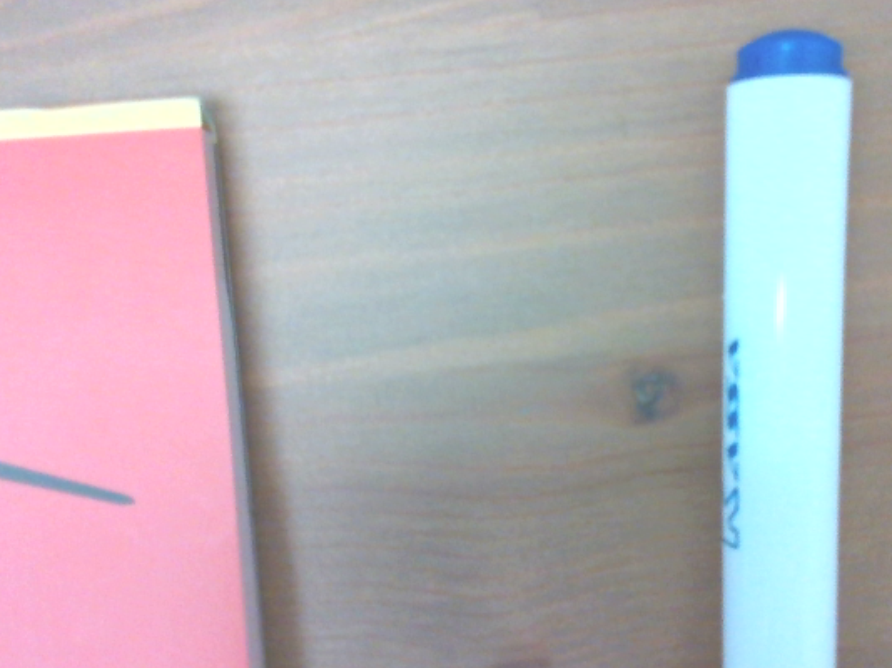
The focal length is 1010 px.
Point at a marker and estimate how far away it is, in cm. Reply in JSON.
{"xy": [790, 87], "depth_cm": 11.7}
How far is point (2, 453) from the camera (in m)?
0.13
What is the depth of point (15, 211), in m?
0.13
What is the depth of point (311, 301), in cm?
13.7
